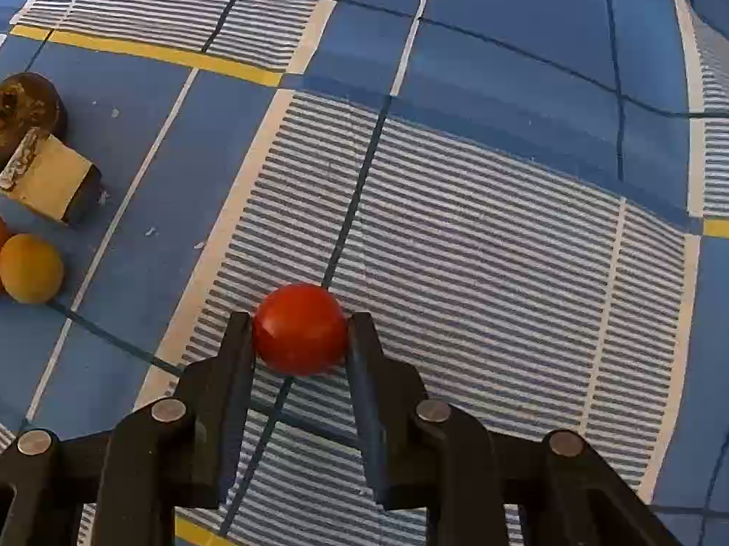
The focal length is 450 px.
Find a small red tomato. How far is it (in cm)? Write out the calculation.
Location: (298, 326)
Endpoints: (253, 329), (346, 329)
Span in pixels = 346 - 253 = 93 px
Physical span ≈ 2.5 cm
Distance from the camera = focal length · physical span / span in pixels = 450 · 2.5 / 93 = 12.1 cm
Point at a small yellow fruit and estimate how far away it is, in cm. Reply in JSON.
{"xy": [28, 261], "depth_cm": 12.6}
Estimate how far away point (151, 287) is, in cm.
13.9
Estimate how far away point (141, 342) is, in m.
0.131
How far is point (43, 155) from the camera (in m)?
0.130
